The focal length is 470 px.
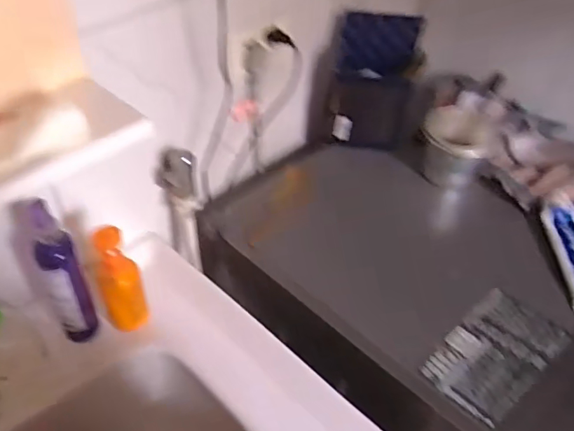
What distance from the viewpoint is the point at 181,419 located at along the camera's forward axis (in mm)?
610

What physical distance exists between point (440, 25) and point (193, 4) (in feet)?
2.00

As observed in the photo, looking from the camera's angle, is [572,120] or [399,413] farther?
[572,120]

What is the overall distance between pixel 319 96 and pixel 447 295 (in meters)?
0.39

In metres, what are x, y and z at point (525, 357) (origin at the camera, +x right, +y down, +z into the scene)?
(0.269, 0.167, 0.593)

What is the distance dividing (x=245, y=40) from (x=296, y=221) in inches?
11.49

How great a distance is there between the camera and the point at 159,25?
0.61m

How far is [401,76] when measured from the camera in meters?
0.80

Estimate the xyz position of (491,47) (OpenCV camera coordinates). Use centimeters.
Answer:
(37.5, -31.2, 102.2)

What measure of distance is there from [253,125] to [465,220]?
0.35 meters

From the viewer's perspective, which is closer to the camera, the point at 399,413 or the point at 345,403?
the point at 345,403

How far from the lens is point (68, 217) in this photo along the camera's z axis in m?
0.61

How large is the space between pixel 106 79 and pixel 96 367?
389 mm

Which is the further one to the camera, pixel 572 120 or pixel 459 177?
pixel 572 120

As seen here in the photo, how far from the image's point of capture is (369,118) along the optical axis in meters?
0.84

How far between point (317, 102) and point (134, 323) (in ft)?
1.60

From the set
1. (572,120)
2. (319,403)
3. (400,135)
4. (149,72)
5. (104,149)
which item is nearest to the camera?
(104,149)

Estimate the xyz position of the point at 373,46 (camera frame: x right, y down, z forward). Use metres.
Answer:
(0.124, -0.254, 0.791)

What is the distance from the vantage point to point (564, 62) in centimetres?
96.3

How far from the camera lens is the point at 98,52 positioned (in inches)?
22.99

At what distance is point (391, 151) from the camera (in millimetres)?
845

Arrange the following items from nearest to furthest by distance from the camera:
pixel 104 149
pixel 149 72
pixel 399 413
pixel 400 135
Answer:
1. pixel 104 149
2. pixel 149 72
3. pixel 399 413
4. pixel 400 135

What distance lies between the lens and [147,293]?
25.59 inches
